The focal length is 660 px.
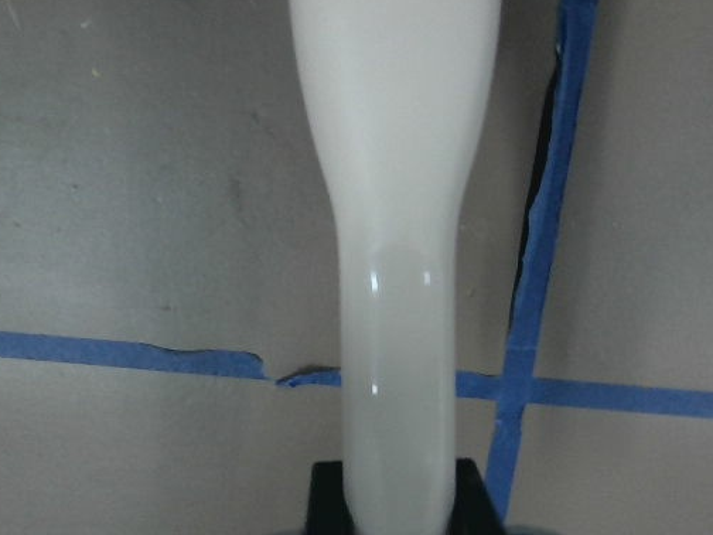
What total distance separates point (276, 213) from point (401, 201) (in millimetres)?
89

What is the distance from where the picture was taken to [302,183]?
7.77 inches

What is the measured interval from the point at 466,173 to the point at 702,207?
10.6 cm

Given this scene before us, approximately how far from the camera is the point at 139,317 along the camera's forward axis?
21.6cm

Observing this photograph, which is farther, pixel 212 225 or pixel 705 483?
pixel 705 483

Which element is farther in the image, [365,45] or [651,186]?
[651,186]

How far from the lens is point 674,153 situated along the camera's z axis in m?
0.19

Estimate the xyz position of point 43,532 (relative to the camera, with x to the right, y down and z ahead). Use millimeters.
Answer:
(-121, 103, 252)

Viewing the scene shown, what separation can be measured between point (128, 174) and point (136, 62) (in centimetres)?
3.3

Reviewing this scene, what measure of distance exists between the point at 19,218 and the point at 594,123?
0.18 m

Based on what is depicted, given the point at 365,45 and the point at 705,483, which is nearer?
the point at 365,45

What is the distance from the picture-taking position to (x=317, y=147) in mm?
126

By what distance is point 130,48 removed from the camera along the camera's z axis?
0.608ft

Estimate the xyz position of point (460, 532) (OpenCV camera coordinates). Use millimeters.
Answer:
(21, 54, 135)

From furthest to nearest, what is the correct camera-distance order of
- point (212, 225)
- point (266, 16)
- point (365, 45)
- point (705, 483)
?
1. point (705, 483)
2. point (212, 225)
3. point (266, 16)
4. point (365, 45)

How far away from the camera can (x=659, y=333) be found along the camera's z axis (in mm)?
210

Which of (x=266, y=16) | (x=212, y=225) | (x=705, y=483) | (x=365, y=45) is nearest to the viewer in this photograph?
(x=365, y=45)

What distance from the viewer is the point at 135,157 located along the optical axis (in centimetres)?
19.7

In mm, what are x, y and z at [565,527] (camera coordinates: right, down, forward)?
(75, 94, 239)

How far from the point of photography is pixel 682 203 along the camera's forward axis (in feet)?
0.64

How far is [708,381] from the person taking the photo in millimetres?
216

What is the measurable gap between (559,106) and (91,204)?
143mm

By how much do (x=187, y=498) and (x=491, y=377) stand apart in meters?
0.12
